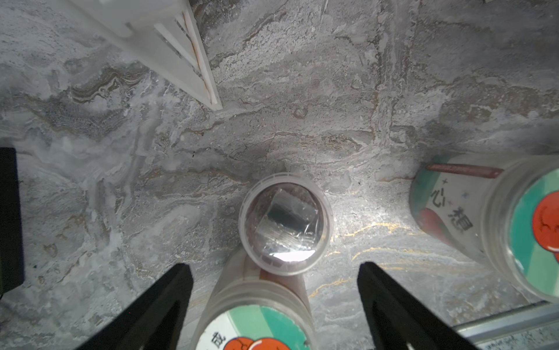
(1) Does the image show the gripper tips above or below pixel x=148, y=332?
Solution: above
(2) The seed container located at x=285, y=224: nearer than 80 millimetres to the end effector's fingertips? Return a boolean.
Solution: true
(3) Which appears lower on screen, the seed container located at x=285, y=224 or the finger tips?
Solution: the finger tips
